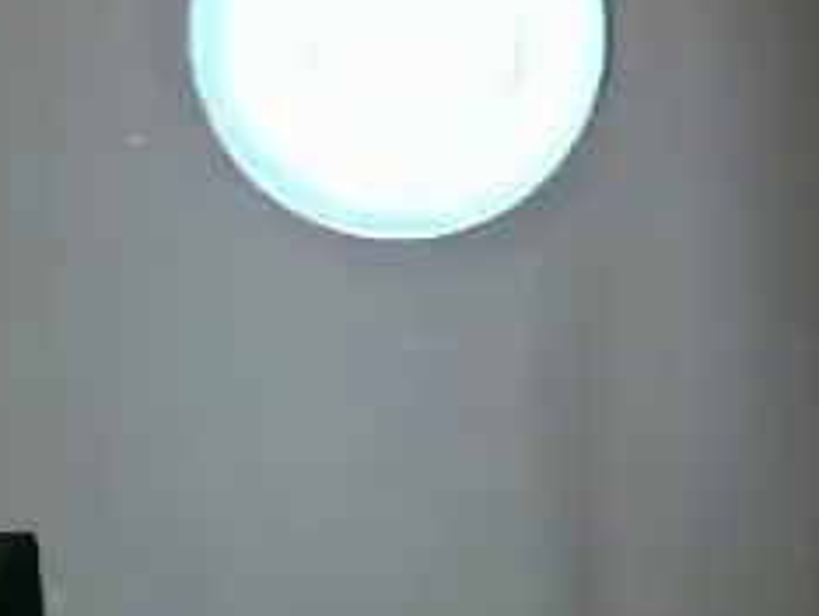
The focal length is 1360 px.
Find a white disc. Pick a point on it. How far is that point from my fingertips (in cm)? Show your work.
Where the fingertips would meet: pixel (448, 558), depth ≈ 15.6 cm
White disc: pixel (400, 1), depth ≈ 62.0 cm
Forward = object depth - fingertip depth = 62.0 - 15.6 = 46.4 cm
Right of the fingertips ≈ -4.6 cm
Down from the fingertips ≈ -10.3 cm
Straight-line distance = √(forward² + right² + down²) = √(46.4² + (-4.6)² + (-10.3)²) = 47.8 cm
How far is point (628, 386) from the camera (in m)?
0.63
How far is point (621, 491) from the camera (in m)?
0.64
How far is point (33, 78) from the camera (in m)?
0.63
